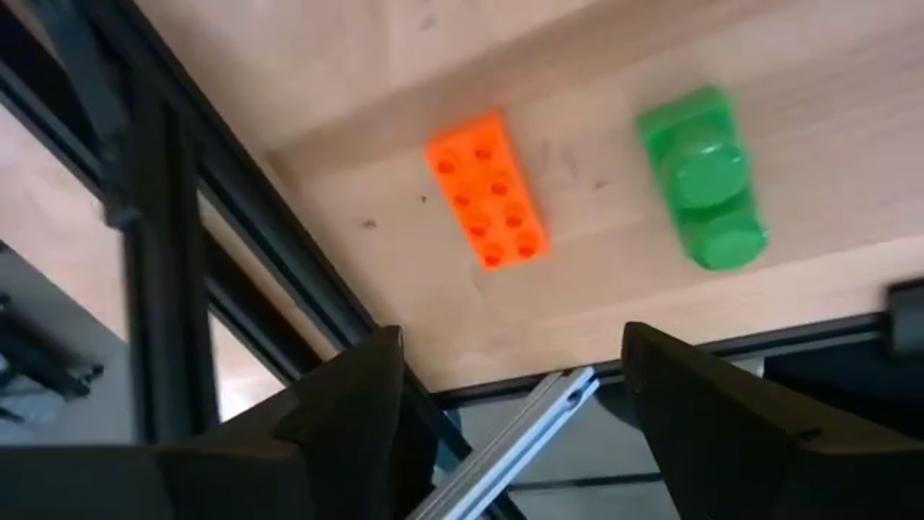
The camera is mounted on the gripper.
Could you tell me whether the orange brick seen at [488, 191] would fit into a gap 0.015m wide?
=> No.
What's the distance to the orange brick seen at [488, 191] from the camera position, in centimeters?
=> Approx. 19.7cm.
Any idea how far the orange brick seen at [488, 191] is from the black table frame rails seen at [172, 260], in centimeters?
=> Approx. 12.6cm.
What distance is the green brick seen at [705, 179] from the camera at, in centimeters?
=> Approx. 16.3cm.
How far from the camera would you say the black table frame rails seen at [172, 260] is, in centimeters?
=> Approx. 17.6cm.
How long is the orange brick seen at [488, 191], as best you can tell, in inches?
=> Approx. 2.7in.
